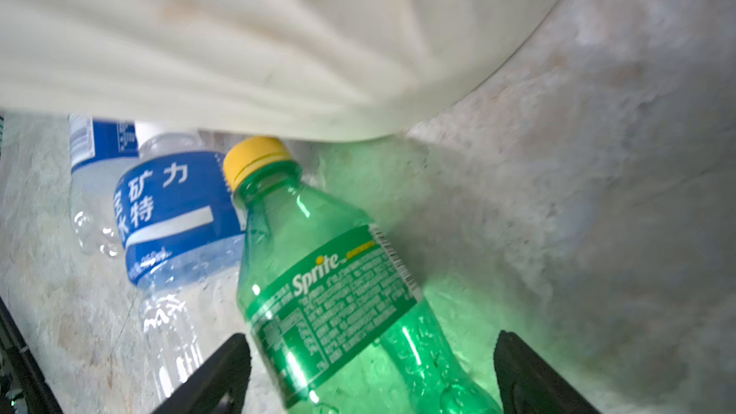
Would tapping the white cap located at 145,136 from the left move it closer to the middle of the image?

yes

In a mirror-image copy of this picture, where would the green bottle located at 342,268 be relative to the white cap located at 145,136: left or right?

left

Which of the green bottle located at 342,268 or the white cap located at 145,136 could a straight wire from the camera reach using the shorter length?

the green bottle

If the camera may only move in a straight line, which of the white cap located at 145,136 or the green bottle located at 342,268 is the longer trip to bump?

the white cap

